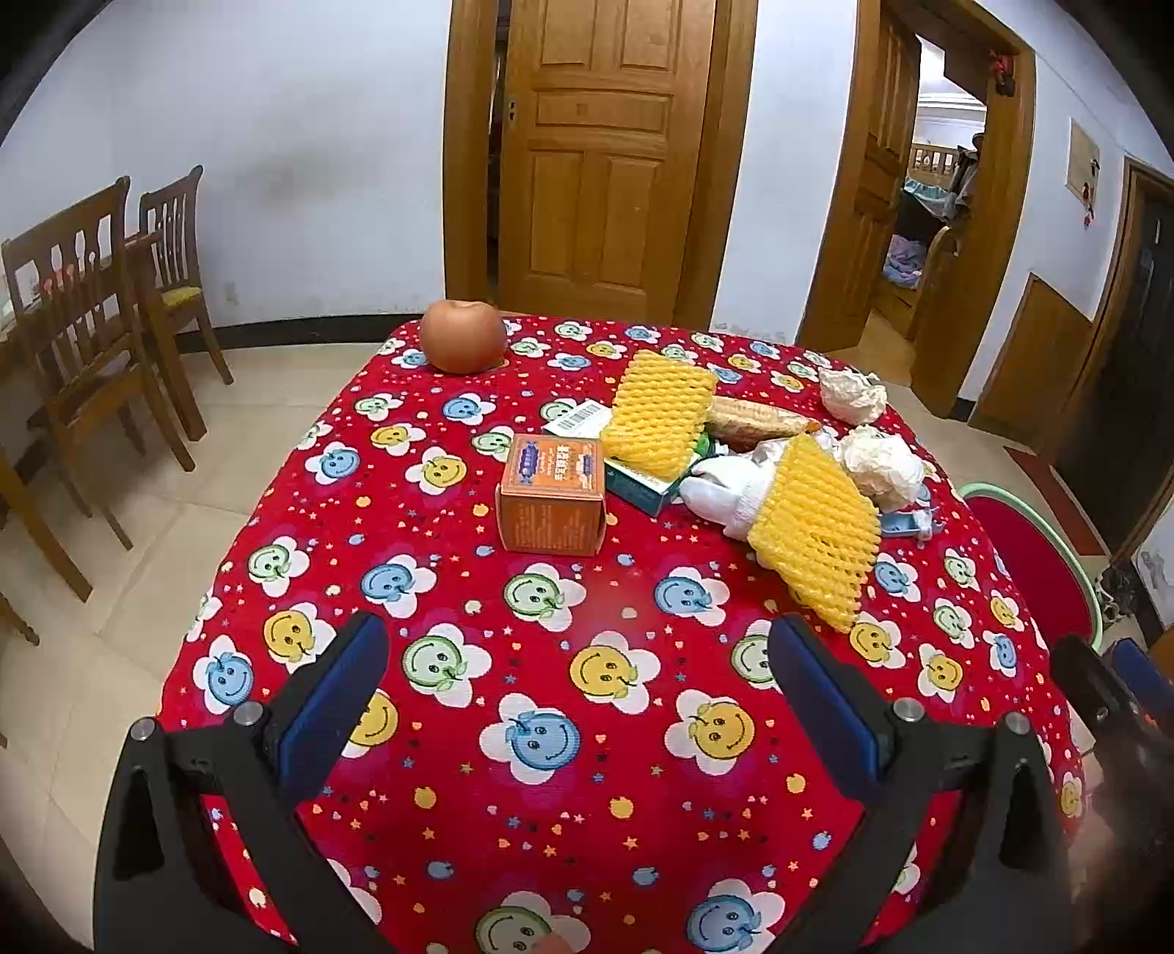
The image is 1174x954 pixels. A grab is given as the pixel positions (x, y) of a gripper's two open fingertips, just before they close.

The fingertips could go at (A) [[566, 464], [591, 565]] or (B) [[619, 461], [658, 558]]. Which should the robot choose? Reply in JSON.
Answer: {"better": "A", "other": "misses"}

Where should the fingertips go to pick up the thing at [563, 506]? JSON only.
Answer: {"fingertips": [[487, 501], [617, 511]]}

